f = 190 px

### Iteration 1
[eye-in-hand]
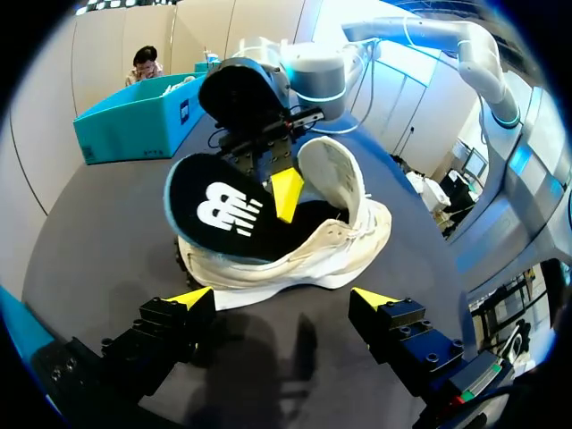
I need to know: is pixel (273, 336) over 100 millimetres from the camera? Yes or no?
yes
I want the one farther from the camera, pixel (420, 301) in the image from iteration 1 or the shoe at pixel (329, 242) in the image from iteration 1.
pixel (420, 301) in the image from iteration 1

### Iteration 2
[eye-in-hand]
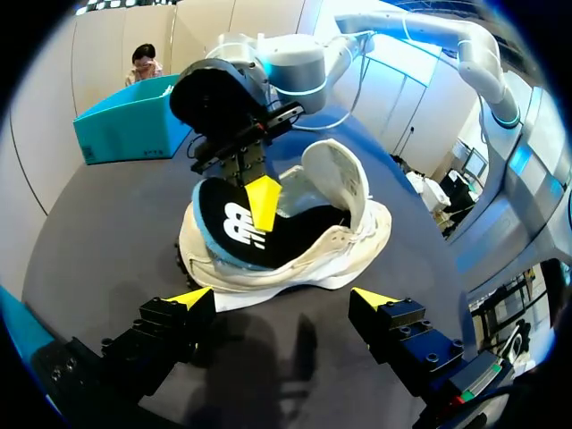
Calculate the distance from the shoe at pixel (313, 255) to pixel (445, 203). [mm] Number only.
2452
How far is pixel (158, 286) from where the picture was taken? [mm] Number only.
183
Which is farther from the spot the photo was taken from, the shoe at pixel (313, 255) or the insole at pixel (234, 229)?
shoe
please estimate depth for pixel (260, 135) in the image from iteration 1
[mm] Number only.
176
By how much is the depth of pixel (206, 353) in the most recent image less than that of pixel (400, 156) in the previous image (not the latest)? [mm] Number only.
2004
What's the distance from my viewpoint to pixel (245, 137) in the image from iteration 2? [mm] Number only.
162
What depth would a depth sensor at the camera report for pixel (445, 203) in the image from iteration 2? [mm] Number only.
1653
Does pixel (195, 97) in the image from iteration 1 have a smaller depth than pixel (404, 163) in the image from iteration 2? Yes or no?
yes
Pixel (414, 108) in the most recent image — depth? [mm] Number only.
1610
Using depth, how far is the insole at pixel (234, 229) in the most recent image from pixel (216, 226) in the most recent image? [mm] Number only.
14
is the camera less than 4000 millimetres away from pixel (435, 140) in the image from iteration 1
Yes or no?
yes
